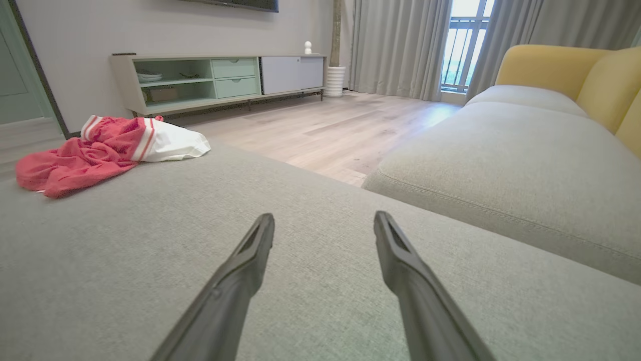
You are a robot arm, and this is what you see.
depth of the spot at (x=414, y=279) It's about 7.4 cm away.
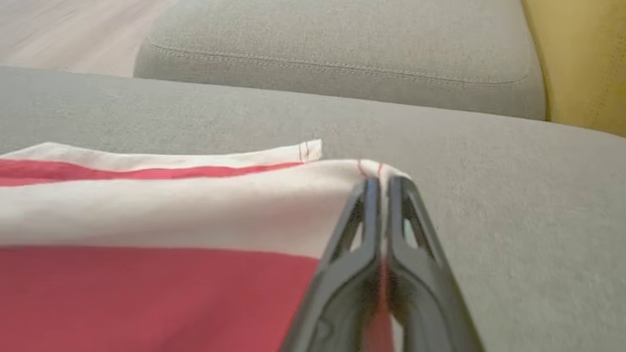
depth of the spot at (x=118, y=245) It's about 25.0 cm away.
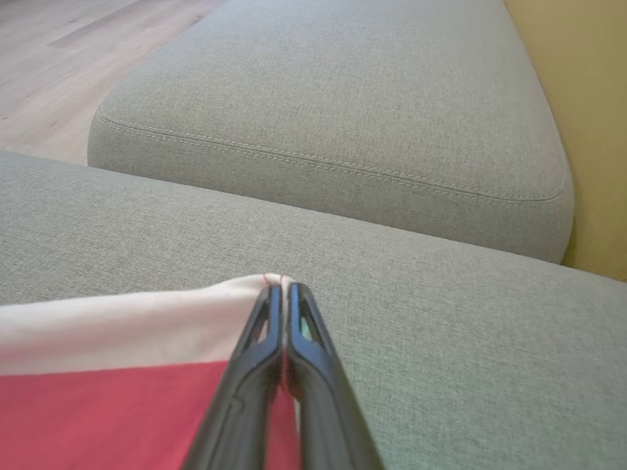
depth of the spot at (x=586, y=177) It's about 41.4 cm away.
